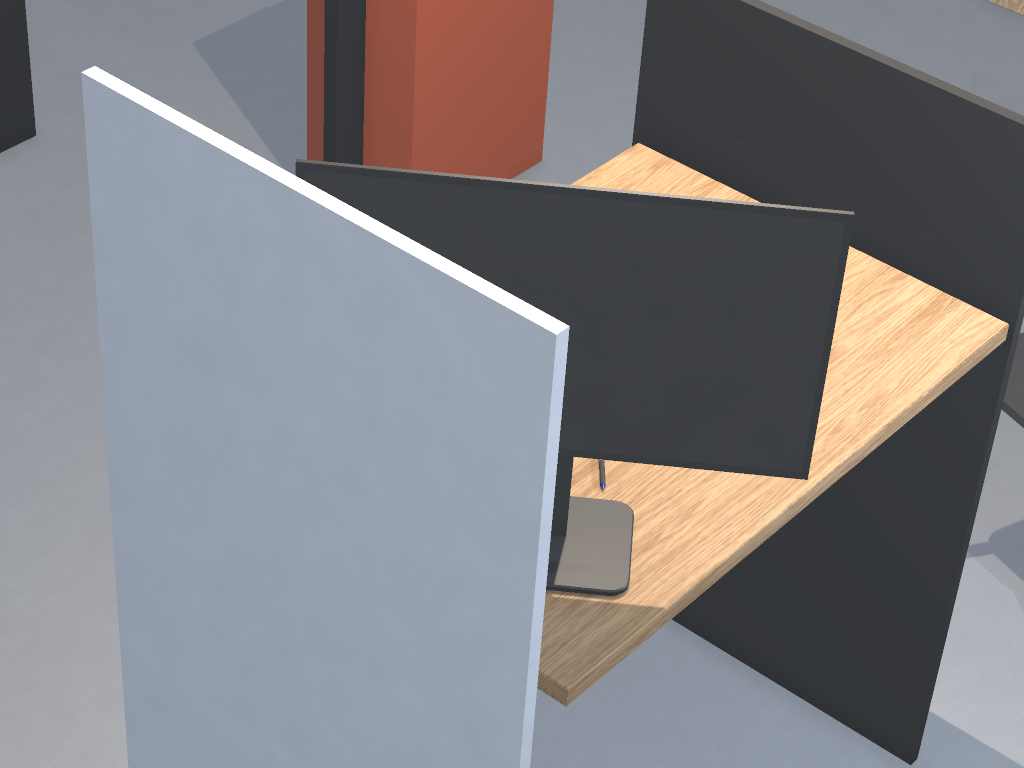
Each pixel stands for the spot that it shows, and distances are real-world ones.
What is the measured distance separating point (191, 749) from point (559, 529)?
65.5 centimetres

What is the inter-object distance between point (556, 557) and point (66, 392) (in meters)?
1.91

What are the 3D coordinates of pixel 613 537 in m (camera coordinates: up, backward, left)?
(-0.191, -2.873, -0.126)

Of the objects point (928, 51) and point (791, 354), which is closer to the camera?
point (791, 354)

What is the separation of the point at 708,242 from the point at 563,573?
1.593ft

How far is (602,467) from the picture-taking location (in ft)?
9.78

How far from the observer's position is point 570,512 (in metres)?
2.91

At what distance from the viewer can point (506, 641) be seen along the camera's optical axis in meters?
2.55

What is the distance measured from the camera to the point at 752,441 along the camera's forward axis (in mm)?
2738

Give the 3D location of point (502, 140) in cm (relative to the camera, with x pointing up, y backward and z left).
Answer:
(53.4, -507.4, 2.1)

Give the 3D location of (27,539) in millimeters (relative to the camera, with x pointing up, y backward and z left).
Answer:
(-280, -4163, 872)

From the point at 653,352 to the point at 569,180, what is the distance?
8.379 feet

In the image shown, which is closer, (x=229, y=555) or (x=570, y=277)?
(x=570, y=277)

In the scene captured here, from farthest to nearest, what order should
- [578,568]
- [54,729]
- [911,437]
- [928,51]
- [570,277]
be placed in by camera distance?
[928,51] > [54,729] > [911,437] > [578,568] > [570,277]

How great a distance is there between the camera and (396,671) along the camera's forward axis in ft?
8.93

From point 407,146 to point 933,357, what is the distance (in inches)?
72.98

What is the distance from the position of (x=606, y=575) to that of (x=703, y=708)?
117.3cm

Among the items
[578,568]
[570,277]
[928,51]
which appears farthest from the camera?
[928,51]

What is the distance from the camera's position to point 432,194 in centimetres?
256.2

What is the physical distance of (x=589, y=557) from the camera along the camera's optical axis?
284.2 centimetres

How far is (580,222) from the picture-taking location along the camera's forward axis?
256.8 cm

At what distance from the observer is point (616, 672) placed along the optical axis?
13.069 feet

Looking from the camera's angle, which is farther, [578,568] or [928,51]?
[928,51]
